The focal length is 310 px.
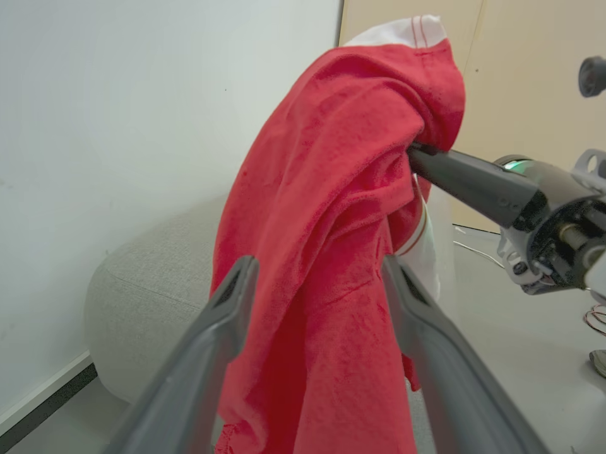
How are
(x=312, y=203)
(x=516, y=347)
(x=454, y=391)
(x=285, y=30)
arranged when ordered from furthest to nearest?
(x=285, y=30)
(x=516, y=347)
(x=312, y=203)
(x=454, y=391)

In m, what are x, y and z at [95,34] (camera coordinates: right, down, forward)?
(-0.334, -0.309, 0.499)

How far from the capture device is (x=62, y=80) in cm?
47.2

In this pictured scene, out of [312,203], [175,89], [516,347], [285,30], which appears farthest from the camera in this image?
[285,30]

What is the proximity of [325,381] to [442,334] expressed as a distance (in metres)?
0.080

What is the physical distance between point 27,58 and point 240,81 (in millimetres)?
532

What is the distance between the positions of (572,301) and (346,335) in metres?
1.271

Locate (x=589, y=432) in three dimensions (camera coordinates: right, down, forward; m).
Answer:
(0.611, 0.440, 0.580)

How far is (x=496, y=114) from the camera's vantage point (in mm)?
1171

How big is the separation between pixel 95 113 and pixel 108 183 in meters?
0.123

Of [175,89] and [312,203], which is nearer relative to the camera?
[312,203]

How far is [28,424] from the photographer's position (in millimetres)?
501

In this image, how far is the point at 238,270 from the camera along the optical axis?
0.326 ft

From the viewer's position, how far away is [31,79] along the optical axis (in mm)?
432

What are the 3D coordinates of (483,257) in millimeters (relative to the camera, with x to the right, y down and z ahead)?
(757, 129, 1249)

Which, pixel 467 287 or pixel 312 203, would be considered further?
pixel 467 287

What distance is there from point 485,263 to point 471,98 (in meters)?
0.654

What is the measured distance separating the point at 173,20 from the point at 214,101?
7.93 inches

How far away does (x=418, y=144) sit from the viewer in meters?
0.171

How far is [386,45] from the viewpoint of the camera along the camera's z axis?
0.565ft

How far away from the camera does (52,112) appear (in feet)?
1.533

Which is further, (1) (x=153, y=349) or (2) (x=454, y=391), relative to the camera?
(1) (x=153, y=349)

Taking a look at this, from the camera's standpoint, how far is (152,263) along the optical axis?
1.484 feet
